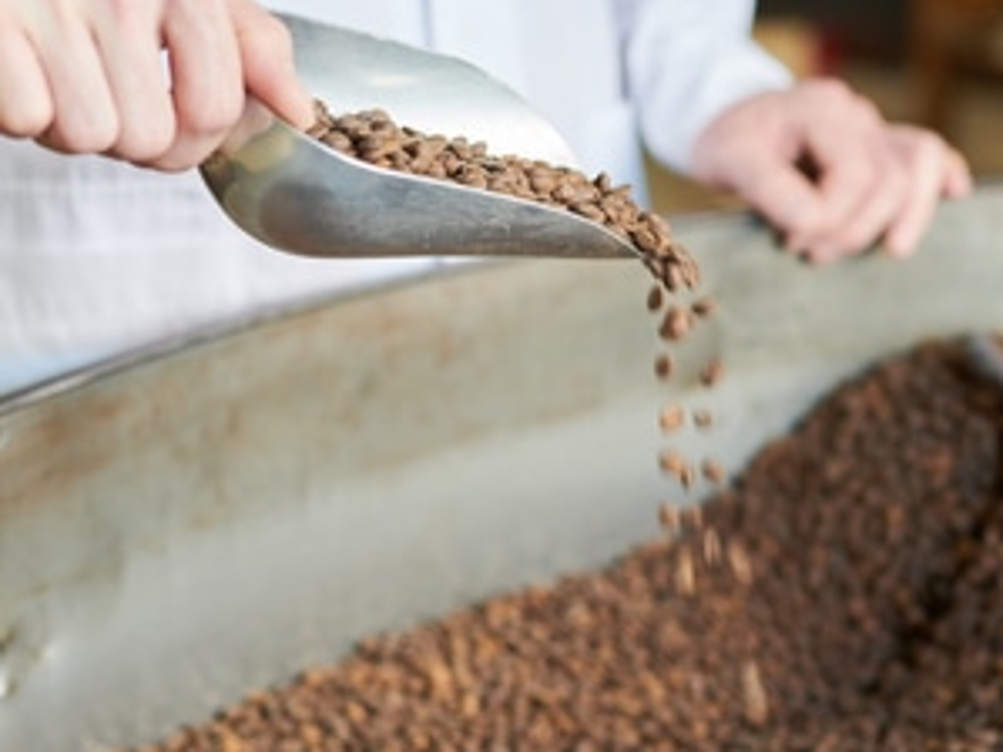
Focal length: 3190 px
In reality, the metal scoop is 3 inches wide.
